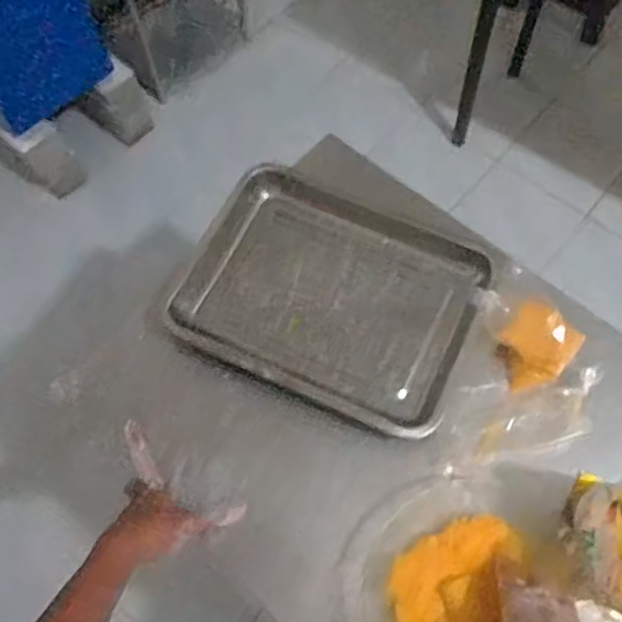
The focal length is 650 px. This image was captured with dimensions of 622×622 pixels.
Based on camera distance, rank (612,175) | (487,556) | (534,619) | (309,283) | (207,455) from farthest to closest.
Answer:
(612,175)
(309,283)
(207,455)
(487,556)
(534,619)

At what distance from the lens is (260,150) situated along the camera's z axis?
255.2cm

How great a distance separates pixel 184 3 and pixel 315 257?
65.95 inches

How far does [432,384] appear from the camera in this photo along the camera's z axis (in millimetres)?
740

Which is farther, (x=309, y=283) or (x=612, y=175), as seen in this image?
(x=612, y=175)

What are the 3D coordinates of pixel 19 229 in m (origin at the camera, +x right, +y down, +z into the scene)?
(-0.859, -0.240, 1.962)

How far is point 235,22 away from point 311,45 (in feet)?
1.177

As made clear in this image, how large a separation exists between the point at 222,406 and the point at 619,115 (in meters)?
1.862

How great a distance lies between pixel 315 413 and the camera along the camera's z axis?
0.752 metres

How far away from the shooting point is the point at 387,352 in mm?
769

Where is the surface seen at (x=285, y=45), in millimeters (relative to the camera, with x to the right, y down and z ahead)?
(-95, -1013, 2472)

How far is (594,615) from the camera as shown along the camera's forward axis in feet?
2.028

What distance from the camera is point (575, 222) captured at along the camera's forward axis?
185.0 cm

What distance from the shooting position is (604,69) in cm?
201.1

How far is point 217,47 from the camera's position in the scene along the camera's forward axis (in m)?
2.312

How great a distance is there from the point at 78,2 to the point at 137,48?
0.999 ft

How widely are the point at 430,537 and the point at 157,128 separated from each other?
1948 millimetres

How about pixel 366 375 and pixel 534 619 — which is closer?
pixel 534 619

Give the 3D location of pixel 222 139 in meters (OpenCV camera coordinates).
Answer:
(-0.334, -0.653, 2.483)

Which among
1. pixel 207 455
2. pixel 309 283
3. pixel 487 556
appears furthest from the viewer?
pixel 309 283

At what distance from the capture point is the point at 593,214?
1818 mm

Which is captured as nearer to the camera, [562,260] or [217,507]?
[217,507]

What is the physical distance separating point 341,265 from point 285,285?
0.246 ft
